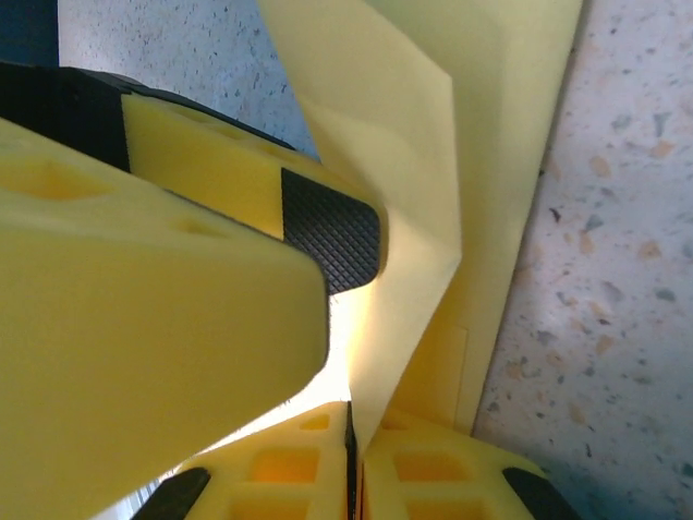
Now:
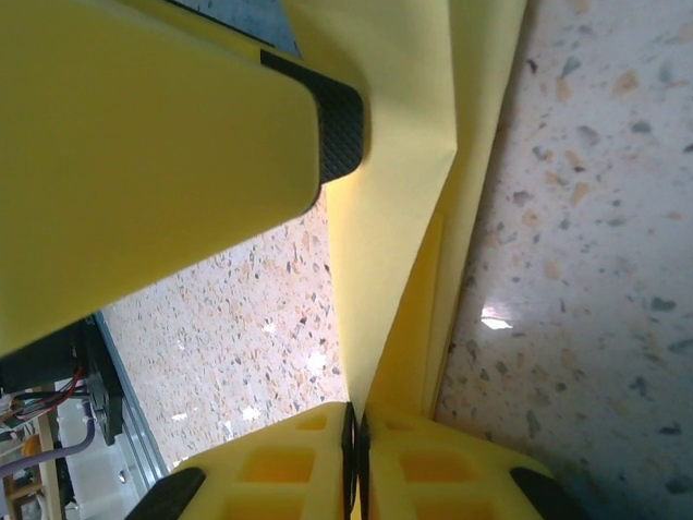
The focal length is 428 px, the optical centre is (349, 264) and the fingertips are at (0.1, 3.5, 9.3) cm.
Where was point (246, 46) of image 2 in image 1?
[266, 167]
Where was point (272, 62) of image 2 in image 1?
[293, 182]
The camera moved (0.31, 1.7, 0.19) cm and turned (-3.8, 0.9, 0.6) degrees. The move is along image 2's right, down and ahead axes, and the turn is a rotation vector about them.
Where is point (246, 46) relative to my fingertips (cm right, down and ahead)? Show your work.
Same point in image 1: (266, 167)
Lens distortion: small
Without the rotation = (266, 167) rotated by (3.8, -0.9, -0.6) degrees = (256, 137)
Shift in y = 137 − 46 = 91 px
Pixels from centre = 137 − 264 = -127 px
Depth = (focal length × move down − pixels from centre × move ahead) ÷ shift = (428 × 1.7 − (-127) × 0.19) ÷ 91 = (727.6 − (-24.13)) ÷ 91 = 751.73 ÷ 91 = 8.3 cm
Right of the camera = (x − centre x) × depth ÷ focal length = (246 − 349) × 8.3 ÷ 428 = -2.0 cm
Down from the camera = (y − centre y) × depth ÷ focal length = (46 − 264) × 8.3 ÷ 428 = -4.2 cm
From the fingertips = (right, down, depth) − fingertips = (-2.0, -4.2, 8.3) − (0.1, 3.5, 9.3) = (-2.1, -7.7, -1.0) cm
Between the fingers? no
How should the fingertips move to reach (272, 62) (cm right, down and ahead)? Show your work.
Same point in image 1: (293, 182)
Lens distortion: small
Without the rotation = (293, 182) rotated by (3.8, -0.9, -0.6) degrees = (284, 153)
Shift in y = 153 − 62 = 91 px
Pixels from centre = 153 − 264 = -111 px
Depth = (focal length × move down − pixels from centre × move ahead) ÷ shift = (428 × 1.7 − (-111) × 0.19) ÷ 91 = (727.6 − (-21.09)) ÷ 91 = 748.69 ÷ 91 = 8.2 cm
Right of the camera = (x − centre x) × depth ÷ focal length = (272 − 349) × 8.2 ÷ 428 = -1.5 cm
Down from the camera = (y − centre y) × depth ÷ focal length = (62 − 264) × 8.2 ÷ 428 = -3.9 cm
From the fingertips = (right, down, depth) − fingertips = (-1.5, -3.9, 8.2) − (0.1, 3.5, 9.3) = (-1.6, -7.4, -1.1) cm
Between the fingers? no
